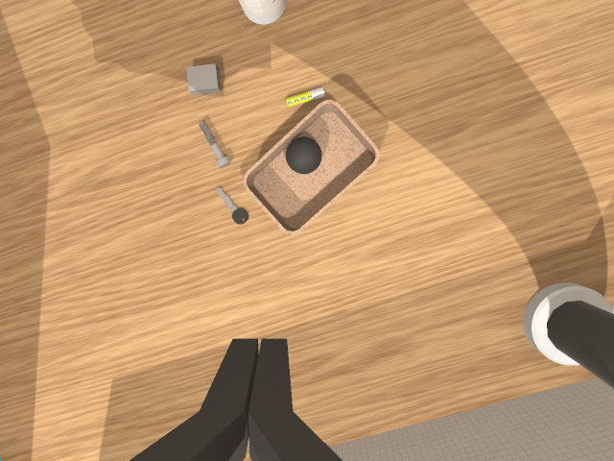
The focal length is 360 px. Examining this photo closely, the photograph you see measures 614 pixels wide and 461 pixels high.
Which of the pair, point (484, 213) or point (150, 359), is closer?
point (484, 213)

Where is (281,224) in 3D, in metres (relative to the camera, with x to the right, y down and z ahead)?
(-0.027, -0.007, 0.391)

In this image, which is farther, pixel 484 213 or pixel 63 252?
pixel 63 252

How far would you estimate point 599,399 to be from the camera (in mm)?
629

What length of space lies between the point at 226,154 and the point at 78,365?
0.328m

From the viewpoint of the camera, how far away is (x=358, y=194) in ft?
1.372

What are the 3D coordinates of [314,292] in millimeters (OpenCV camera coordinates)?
(9, 74, 432)

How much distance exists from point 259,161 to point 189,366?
26.8 centimetres

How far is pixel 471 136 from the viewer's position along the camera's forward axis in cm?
40.5

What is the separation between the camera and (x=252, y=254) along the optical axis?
17.02 inches

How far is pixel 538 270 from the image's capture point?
0.413 meters

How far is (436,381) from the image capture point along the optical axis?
43.2 cm

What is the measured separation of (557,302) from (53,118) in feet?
2.022

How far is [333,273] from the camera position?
42.8cm

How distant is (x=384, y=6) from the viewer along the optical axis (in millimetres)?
398

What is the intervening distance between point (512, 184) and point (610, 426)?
46.3 centimetres

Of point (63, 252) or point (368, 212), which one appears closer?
point (368, 212)
